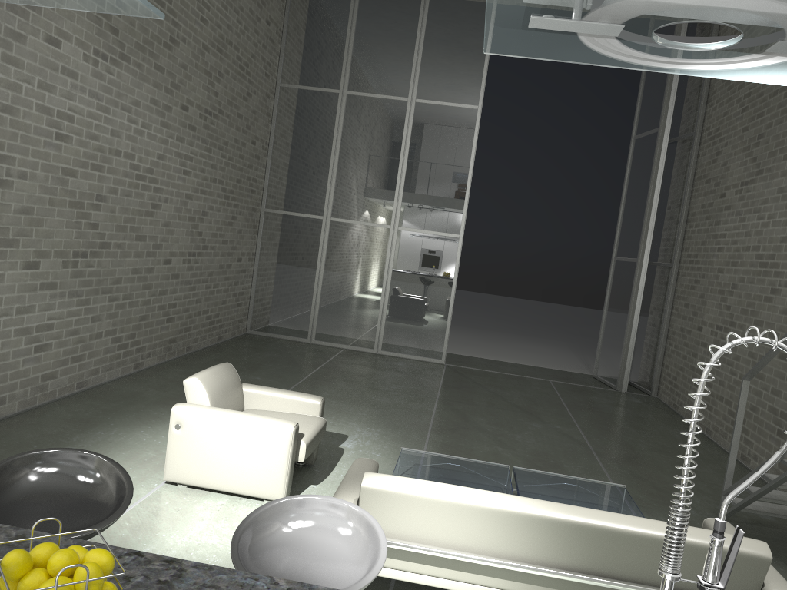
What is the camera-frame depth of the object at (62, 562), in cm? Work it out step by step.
Edges: (47, 563), (79, 563)
Real span across the line of sight ~ 6.0 cm
Span in the image = 79 - 47 = 32 px
Focal length ~ 680 px
Distance = focal length * real span / span in the image = 680 * 6.0 / 32 = 127.5 cm
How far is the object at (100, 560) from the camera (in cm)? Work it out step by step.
Edges: (86, 552), (114, 568)
Real span across the line of sight ~ 5.8 cm
Span in the image = sqrt((114 - 86)**2 + (568 - 552)**2) = 32 px
Distance = focal length * real span / span in the image = 680 * 5.8 / 32 = 123.2 cm
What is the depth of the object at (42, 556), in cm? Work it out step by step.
Edges: (31, 550), (59, 549)
Real span across the line of sight ~ 5.3 cm
Span in the image = sqrt((59 - 31)**2 + (550 - 549)**2) = 28 px
Distance = focal length * real span / span in the image = 680 * 5.3 / 28 = 128.7 cm
